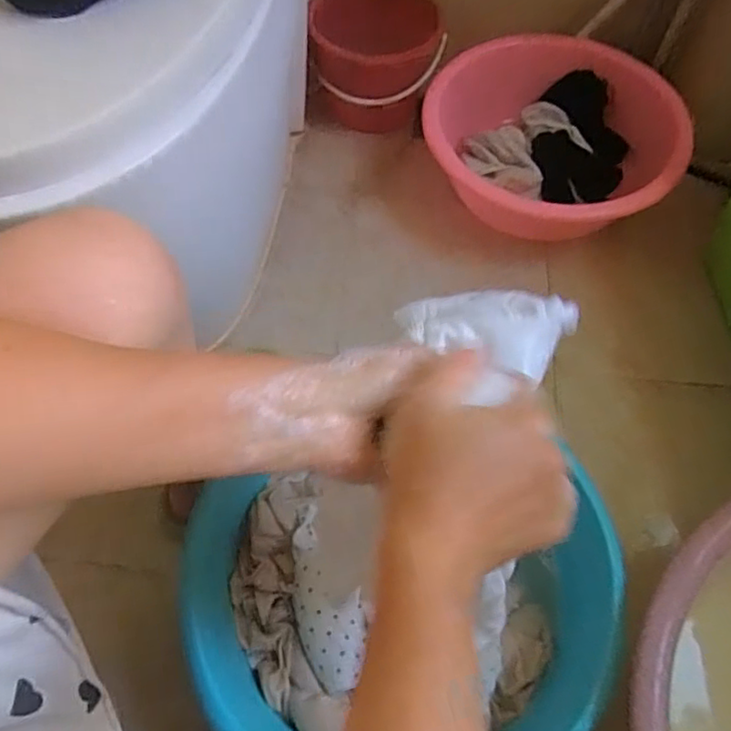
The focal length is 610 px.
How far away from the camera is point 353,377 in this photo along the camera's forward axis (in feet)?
1.001

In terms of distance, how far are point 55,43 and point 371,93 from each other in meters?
0.602

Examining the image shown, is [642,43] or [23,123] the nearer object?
[23,123]

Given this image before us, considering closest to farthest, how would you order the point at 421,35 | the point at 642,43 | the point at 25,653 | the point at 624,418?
the point at 25,653
the point at 624,418
the point at 421,35
the point at 642,43

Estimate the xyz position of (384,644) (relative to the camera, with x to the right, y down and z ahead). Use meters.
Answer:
(0.008, 0.110, 0.240)

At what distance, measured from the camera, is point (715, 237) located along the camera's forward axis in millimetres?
865

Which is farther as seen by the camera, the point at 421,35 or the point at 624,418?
the point at 421,35

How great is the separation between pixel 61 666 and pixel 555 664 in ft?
1.414

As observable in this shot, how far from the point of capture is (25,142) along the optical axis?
411mm

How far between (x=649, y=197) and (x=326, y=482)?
584 mm

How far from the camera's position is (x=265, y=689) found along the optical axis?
590 mm

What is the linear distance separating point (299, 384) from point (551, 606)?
46.1 centimetres

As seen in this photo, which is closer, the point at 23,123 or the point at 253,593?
the point at 23,123

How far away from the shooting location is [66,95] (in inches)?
16.86

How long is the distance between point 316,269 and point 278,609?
503 mm

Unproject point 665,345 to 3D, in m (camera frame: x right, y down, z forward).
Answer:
(0.415, -0.028, 0.836)

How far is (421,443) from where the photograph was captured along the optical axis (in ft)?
0.916

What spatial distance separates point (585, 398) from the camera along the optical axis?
0.796 metres

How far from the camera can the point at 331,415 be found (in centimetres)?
29.5

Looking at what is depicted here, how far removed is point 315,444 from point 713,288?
30.38 inches

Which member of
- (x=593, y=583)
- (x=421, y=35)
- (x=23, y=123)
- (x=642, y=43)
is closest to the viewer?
(x=23, y=123)

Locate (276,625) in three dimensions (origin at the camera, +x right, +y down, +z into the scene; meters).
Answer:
(-0.088, 0.257, 0.600)

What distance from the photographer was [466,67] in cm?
94.9
